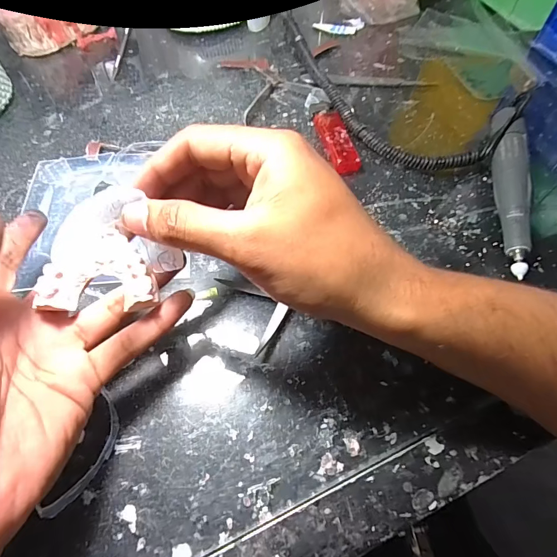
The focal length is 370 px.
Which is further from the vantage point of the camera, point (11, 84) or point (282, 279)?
point (11, 84)

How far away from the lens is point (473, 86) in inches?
15.15

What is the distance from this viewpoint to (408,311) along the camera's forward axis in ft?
0.529

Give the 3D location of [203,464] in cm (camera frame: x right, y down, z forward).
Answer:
(-4.2, 10.4, 20.9)

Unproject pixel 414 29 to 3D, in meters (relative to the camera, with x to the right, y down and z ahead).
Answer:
(0.159, -0.289, 0.435)

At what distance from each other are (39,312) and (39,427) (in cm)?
5.9

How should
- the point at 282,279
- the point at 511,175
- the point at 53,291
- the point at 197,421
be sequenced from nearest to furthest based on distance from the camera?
the point at 282,279, the point at 53,291, the point at 197,421, the point at 511,175

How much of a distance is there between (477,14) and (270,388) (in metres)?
0.512

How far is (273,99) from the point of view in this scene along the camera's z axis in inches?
14.54

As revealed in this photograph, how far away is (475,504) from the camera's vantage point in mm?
842

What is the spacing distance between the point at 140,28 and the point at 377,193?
0.335 meters

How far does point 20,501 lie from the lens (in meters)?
0.150

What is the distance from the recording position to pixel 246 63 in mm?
397

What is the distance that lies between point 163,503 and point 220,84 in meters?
0.367

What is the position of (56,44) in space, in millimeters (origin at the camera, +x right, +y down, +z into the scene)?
(-236, -249, 397)

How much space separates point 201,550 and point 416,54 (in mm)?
482

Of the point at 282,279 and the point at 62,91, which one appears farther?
the point at 62,91

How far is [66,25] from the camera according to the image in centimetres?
39.5

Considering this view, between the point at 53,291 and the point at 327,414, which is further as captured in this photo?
the point at 327,414

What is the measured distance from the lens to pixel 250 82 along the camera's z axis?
38.2 cm

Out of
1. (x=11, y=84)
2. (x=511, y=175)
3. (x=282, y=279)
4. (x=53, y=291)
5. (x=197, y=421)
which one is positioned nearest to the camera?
(x=282, y=279)

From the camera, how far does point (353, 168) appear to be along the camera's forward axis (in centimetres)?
31.9

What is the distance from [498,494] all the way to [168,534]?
89.0 centimetres
